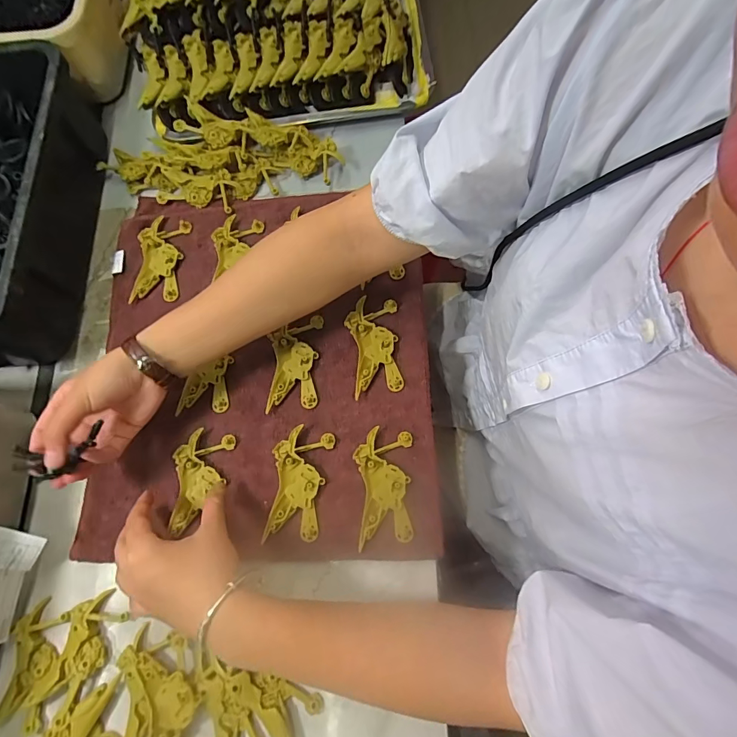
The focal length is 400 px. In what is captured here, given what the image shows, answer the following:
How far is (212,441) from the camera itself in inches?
15.59

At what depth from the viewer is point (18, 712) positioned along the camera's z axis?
0.343 metres

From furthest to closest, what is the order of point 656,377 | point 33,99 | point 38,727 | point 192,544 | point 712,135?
point 33,99, point 38,727, point 192,544, point 656,377, point 712,135

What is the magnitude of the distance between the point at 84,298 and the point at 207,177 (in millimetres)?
196

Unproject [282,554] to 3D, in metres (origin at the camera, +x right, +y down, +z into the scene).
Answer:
(-0.078, 0.168, 0.364)

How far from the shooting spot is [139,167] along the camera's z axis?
486 mm

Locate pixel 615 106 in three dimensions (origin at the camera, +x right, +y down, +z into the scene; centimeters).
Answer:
(11.7, -12.5, 19.2)

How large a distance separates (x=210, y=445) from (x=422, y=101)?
457mm

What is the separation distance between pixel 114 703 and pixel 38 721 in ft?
0.218

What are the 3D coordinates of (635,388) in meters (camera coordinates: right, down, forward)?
(0.138, 0.010, 0.208)

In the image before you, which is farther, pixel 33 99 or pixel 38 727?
pixel 33 99

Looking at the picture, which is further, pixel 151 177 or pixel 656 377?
pixel 151 177

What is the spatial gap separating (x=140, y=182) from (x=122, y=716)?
0.546 metres

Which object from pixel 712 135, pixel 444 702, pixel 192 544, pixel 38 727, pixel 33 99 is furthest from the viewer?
pixel 33 99

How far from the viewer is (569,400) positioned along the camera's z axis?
245mm

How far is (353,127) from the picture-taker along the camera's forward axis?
0.500m

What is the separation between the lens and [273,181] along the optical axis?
49.3cm

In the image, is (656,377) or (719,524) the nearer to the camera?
(719,524)

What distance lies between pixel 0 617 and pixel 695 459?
0.524 m

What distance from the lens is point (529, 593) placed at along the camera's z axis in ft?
0.849

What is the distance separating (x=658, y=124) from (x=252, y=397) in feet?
1.200

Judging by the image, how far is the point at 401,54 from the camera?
47.2 cm

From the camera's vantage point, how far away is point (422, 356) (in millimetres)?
413
